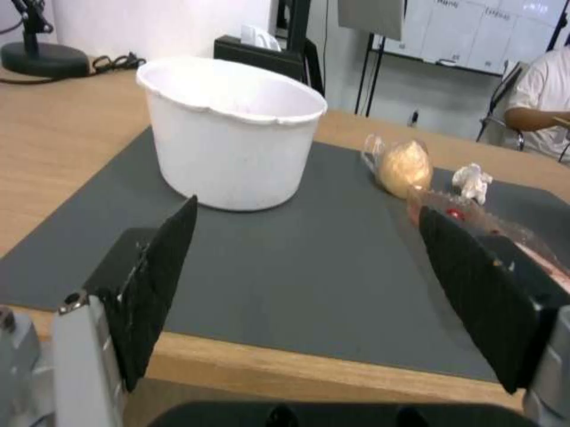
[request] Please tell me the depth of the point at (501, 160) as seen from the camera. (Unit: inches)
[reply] I'd estimate 27.8 inches.
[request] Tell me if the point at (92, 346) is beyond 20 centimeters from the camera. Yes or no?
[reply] No
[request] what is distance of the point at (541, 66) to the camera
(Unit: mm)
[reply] Somewhere near 1737 millimeters.
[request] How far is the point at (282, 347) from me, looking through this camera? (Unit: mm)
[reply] Roughly 216 millimeters from the viewpoint.
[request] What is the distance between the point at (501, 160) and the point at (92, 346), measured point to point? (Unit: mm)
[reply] Somewhere around 874 millimeters.
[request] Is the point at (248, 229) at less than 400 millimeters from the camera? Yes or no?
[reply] Yes
